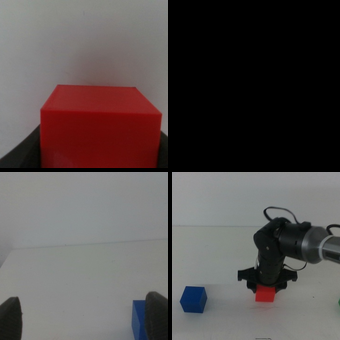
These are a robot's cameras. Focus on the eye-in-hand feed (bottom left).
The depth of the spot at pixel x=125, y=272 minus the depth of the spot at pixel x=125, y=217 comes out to -115 mm.
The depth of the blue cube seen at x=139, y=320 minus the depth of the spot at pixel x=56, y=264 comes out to -251 mm.
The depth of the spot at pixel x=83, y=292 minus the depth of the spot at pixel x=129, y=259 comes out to -113 mm.
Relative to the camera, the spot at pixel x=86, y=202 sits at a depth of 580 mm.
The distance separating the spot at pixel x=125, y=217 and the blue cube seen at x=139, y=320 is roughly 371 mm.
